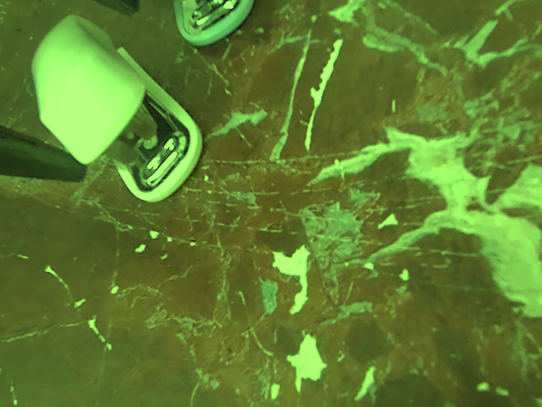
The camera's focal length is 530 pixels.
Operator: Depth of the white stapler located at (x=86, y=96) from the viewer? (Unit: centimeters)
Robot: It's about 14.6 cm away.
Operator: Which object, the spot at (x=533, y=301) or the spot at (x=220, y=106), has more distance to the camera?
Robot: The spot at (x=220, y=106) lies farther out.
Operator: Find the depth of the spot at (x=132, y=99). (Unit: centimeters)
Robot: It's 14.8 cm away.
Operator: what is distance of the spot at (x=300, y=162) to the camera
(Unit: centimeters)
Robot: Roughly 15.0 cm.
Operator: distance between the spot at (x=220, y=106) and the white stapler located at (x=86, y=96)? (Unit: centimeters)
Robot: Best guess: 4.2 cm.
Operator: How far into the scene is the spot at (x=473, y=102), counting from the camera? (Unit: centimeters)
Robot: 13.0 cm, roughly.
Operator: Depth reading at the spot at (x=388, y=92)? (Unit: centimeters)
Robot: Somewhere near 14.4 cm.
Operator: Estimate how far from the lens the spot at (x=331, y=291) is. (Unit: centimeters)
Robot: Approximately 13.2 cm.
